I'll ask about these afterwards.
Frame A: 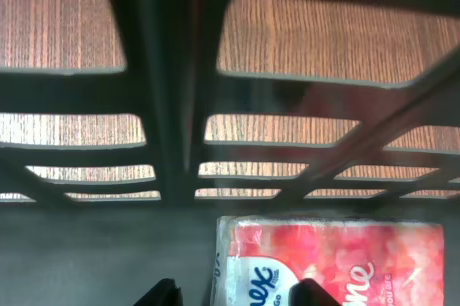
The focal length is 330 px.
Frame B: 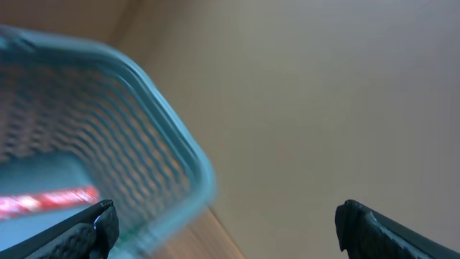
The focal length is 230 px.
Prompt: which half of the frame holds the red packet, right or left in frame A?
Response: right

